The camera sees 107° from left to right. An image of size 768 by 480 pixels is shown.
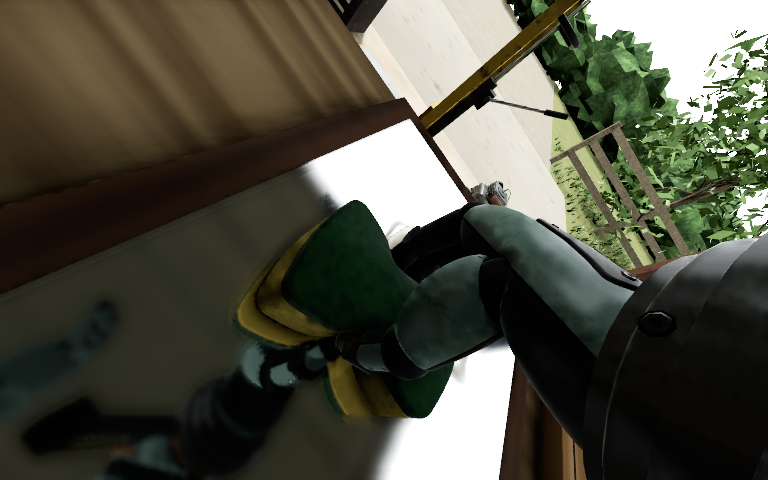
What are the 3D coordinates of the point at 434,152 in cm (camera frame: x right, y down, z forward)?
(5.5, -9.5, 31.1)

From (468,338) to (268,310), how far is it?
0.081m

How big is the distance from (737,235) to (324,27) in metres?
9.010

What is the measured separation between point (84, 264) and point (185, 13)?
18.5 centimetres

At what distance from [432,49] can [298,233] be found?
397.3 centimetres

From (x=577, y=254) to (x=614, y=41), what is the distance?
87.469 ft

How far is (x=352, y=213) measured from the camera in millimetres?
138

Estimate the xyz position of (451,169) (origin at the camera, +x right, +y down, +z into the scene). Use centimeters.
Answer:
(7.7, -8.0, 32.4)

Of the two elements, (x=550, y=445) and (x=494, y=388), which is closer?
(x=494, y=388)

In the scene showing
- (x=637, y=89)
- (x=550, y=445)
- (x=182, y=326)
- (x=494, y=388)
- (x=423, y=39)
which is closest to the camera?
(x=182, y=326)

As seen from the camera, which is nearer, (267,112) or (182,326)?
(182,326)

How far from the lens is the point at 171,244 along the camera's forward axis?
0.111 meters

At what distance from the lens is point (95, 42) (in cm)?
14.3

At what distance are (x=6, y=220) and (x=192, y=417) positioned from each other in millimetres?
82

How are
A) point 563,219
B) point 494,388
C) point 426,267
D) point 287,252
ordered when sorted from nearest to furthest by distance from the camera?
point 287,252 → point 426,267 → point 494,388 → point 563,219

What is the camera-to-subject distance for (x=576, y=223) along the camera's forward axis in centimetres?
546.4

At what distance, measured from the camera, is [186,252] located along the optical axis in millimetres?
113

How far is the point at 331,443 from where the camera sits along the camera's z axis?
12.2 centimetres

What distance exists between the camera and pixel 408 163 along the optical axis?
0.858 feet

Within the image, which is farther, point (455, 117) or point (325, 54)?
point (455, 117)

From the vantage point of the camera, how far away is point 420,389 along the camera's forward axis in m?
0.125

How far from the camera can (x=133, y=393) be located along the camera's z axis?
0.089 meters

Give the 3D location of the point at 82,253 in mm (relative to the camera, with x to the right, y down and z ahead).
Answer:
(-99, 4, 94)
